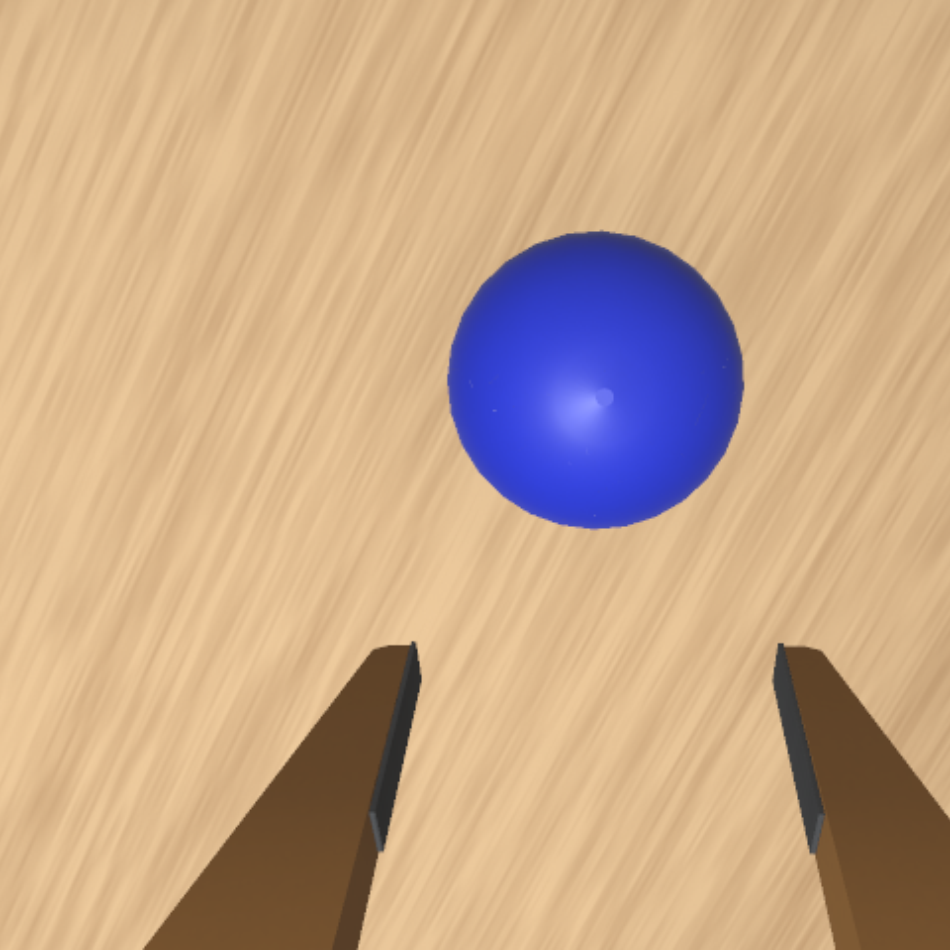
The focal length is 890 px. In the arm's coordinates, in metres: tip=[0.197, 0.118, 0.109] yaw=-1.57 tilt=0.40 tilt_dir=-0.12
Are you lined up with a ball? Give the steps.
Ball: at (596, 380)
Spot straight below the gripper: (576, 507)
Error right in the picture ~ 0.004 m
Error up in the picture ~ 0.027 m
Picture right, in the arm's axes = (cos(yaw), sin(yaw)) = (cos(-1.57), sin(-1.57)) = (0.001, -1.000)
Picture up, in the arm's axes = (-sin(yaw), cos(yaw)) = (1.000, 0.001)
Move = error right * picture right + error up * picture up = 0.004 * (0.001, -1.000) + 0.027 * (1.000, 0.001) = (0.027, -0.004) m
New position = tip + move = (0.197, 0.118) + (0.027, -0.004) = (0.224, 0.114) m
Distance to move = sqrt(0.027**2 + (-0.004)**2) = 0.027 m
Lined up (within 0.02 m)? 0.027 >= 0.02, so no
